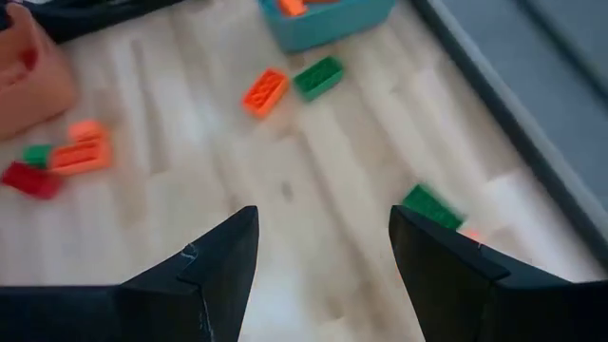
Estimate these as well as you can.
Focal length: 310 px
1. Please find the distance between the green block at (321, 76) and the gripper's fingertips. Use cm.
33.3 cm.
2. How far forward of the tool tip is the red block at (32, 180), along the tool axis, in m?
0.255 m.
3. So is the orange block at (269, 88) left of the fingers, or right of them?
Left.
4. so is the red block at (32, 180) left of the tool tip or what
Yes.
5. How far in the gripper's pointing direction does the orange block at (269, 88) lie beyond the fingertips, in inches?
12.7 in.
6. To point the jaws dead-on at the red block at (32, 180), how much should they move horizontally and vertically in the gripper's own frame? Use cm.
Left: 34.8 cm / down: 9.3 cm.
